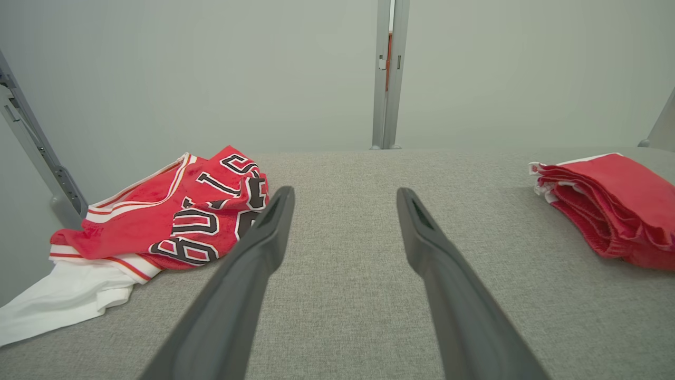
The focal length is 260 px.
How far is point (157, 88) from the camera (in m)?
0.679
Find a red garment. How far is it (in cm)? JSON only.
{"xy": [174, 220], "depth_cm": 24.8}
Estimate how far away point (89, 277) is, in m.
0.225
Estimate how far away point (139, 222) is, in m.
0.261
